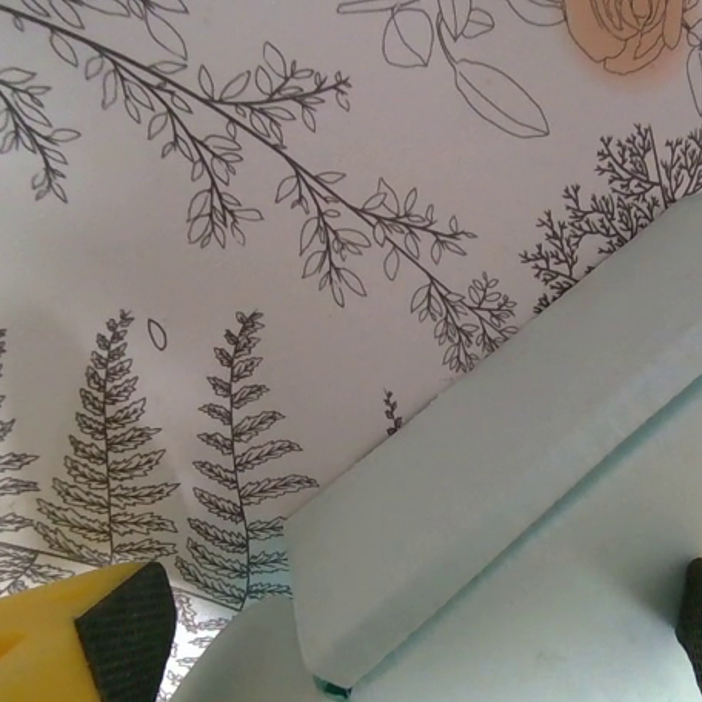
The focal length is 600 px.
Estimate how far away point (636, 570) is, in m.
0.09
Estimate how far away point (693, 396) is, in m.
0.08
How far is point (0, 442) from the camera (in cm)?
9.3
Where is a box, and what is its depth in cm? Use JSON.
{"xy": [593, 397], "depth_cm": 8.0}
